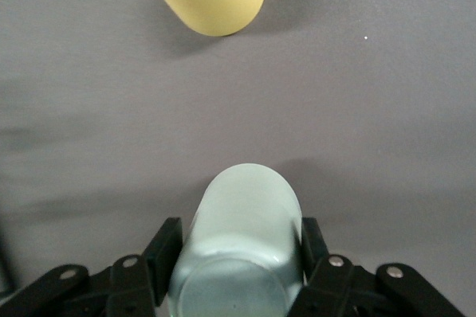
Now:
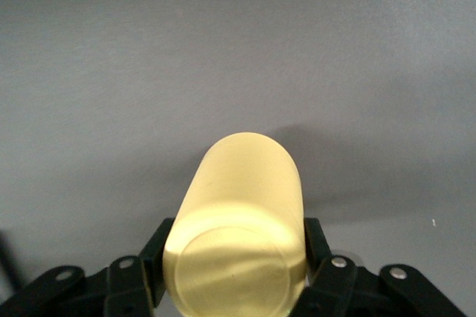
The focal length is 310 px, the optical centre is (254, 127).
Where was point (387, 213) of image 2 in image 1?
[319, 33]
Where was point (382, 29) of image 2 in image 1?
out of view
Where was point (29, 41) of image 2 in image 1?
out of view
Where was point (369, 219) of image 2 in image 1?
[301, 40]
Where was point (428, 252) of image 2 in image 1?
[360, 79]
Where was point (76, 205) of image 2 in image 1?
[3, 26]
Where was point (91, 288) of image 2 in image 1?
on the gripper
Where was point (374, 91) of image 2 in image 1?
out of view
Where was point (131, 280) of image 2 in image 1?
on the gripper
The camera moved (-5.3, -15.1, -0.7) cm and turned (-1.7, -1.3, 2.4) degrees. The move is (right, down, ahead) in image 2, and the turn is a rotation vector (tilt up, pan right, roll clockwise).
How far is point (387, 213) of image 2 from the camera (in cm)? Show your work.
In image 1: (319, 33)
Lens distortion: small
Corrected for the turn = (319, 33) rotated by (1.7, 1.3, -2.4) degrees = (323, 20)
Parallax in y = 20 - 213 = -193 px
Pixels from centre = 20 - 127 = -107 px
Depth = (focal length * move down - pixels from centre * move ahead) / parallax = (310 * (-15.1) - (-107) * (-0.7)) / (-193) = (-4681 - 74.9) / (-193) = -4755.9 / (-193) = 24.6 cm
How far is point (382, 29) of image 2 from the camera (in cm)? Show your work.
In image 1: out of view, so can't triangulate
Depth: about 22.3 cm
